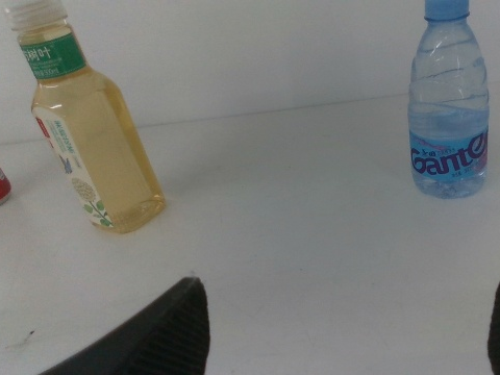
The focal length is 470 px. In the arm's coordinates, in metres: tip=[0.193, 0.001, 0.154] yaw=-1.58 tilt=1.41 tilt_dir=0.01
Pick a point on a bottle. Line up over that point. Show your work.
Bottle: at (79, 108)
Going straight down, the gripper lands: below the picture
Gap right in the picture ≈ -0.203 m
Gap up in the picture ≈ 0.268 m
Picture right, in the arm's axes = (cos(yaw), sin(yaw)) = (cos(-1.58), sin(-1.58)) = (-0.009, -1.000)
Picture up, in the arm's axes = (-sin(yaw), cos(yaw)) = (1.000, -0.009)
Move = gap right * picture right + gap up * picture up = -0.203 * (-0.009, -1.000) + 0.268 * (1.000, -0.009) = (0.270, 0.201) m
New position = tip + move = (0.193, 0.001) + (0.270, 0.201) = (0.463, 0.202) m
Length of the move = sqrt(0.270^2 + 0.201^2) = 0.337 m
Lined up already (within 0.02 m)? 0.337 >= 0.02, so no
